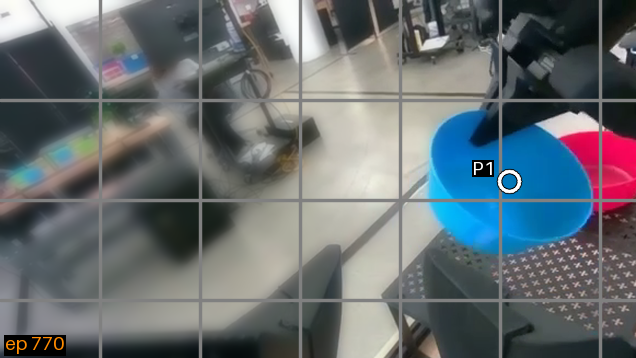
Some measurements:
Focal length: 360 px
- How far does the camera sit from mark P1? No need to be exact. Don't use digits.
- thirty centimetres
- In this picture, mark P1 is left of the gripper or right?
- right
